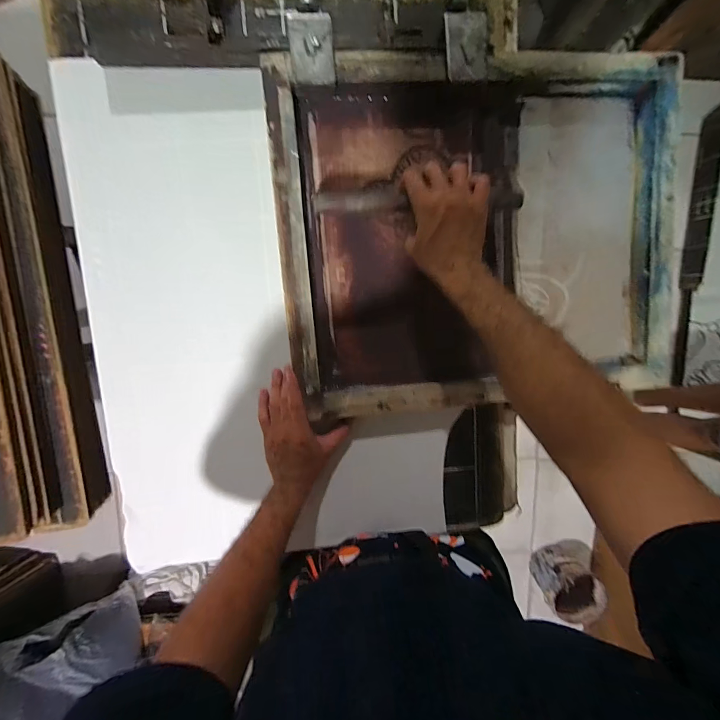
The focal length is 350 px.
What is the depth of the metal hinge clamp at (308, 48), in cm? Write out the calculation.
Opposite edges: (308, 12), (314, 85)
True size ≈ 8.9 cm
Size in pixels = sqrt((314 - 308)^2 + (85 - 12)^2) = 73 px
Depth = focal length * true size / size in pixels = 350 * 8.9 / 73 = 42.7 cm
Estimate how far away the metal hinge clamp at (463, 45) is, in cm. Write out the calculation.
Opposite edges: (464, 10), (468, 81)
True size ≈ 9.0 cm
Size in pixels = sqrt((468 - 464)^2 + (81 - 10)^2) = 71 px
Depth = focal length * true size / size in pixels = 350 * 9.0 / 71 = 44.4 cm
